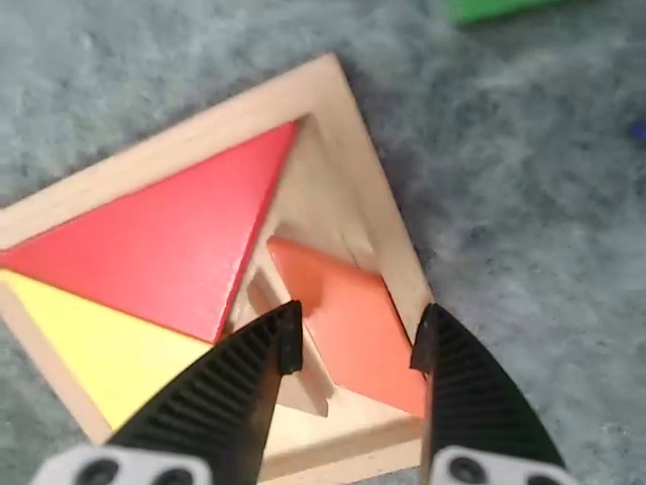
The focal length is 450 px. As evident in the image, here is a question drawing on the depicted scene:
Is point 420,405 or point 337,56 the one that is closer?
point 337,56

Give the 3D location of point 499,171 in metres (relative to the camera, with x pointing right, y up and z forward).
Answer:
(0.043, 0.018, 0.117)

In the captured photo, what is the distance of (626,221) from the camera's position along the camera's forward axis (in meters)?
0.12

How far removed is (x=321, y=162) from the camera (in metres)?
0.12

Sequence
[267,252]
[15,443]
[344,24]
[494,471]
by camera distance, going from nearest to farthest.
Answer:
[494,471] < [344,24] < [267,252] < [15,443]

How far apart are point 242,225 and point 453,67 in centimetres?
6.5

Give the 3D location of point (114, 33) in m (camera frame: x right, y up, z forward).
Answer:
(-0.054, 0.052, 0.114)

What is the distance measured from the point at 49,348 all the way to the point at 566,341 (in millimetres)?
155

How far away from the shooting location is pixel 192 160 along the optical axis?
116 mm

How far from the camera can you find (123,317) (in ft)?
0.44

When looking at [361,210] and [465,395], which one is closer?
[465,395]

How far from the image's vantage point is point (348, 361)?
137mm

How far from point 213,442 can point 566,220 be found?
0.10 meters

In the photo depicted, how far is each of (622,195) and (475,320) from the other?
0.164 ft

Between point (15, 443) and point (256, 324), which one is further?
point (15, 443)

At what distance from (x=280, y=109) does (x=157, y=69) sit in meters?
0.03

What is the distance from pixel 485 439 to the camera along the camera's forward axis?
8.1cm

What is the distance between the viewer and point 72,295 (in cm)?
13.2

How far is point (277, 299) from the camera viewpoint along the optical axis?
0.14m

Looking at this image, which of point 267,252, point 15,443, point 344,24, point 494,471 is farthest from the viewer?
point 15,443

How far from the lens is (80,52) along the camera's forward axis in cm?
11.6

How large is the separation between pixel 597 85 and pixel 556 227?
36mm

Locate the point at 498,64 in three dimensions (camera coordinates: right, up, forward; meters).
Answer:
(0.039, 0.042, 0.108)
